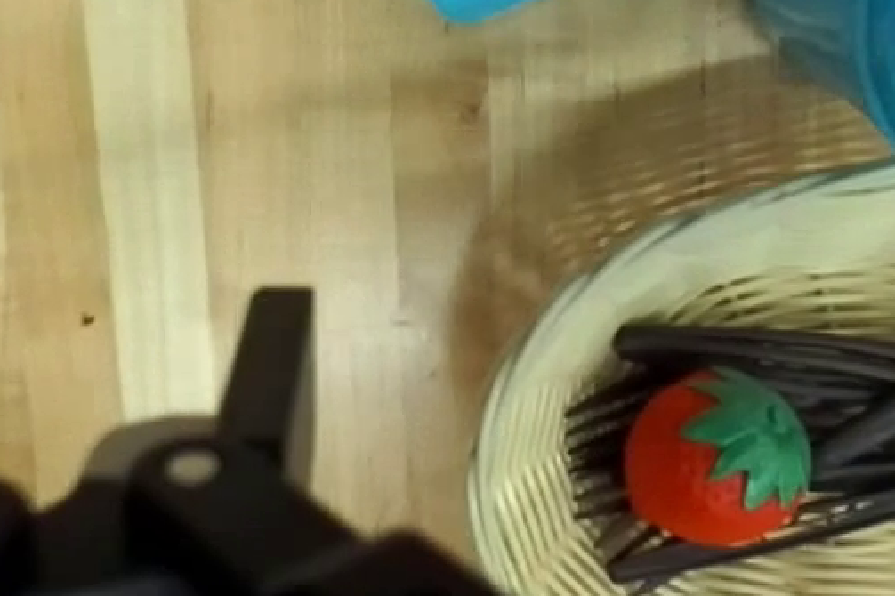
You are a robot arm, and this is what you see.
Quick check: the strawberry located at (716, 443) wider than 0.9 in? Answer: Yes.
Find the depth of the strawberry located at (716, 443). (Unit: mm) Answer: 321 mm.
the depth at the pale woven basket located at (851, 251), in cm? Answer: 35.2 cm.
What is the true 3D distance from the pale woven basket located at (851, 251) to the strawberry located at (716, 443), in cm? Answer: 7.1 cm.
